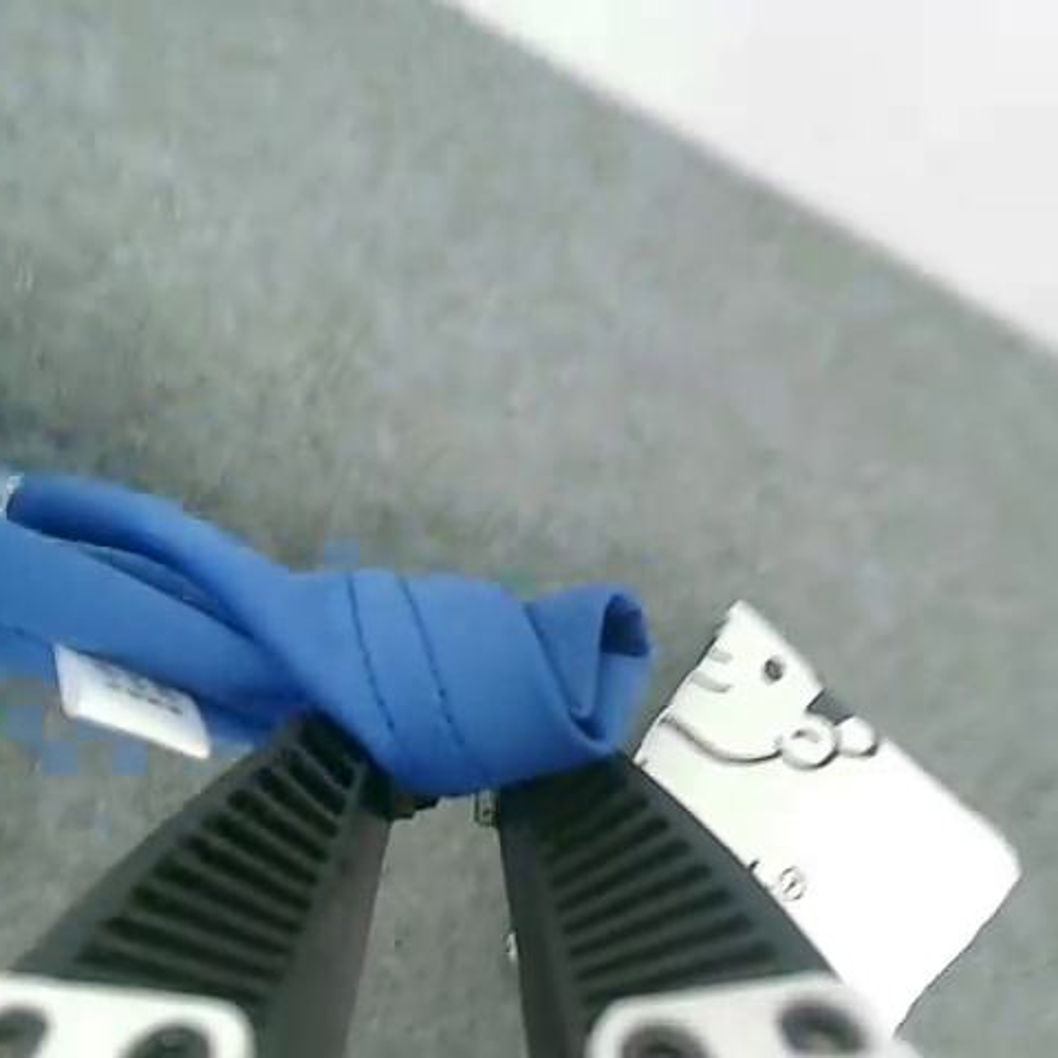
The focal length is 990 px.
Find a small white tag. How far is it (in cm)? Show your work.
Pixel: (880, 865)
Edges: (681, 688), (965, 946)
Span in the image = sqrt((965 - 681)^2 + (946 - 688)^2) = 384 px
Physical span: about 15.3 cm
Distance from the camera = focal length * physical span / span in the image = 990 * 15.3 / 384 = 39.4 cm
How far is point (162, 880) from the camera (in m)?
0.090
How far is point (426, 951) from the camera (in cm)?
33.8
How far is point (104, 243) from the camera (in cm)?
37.6
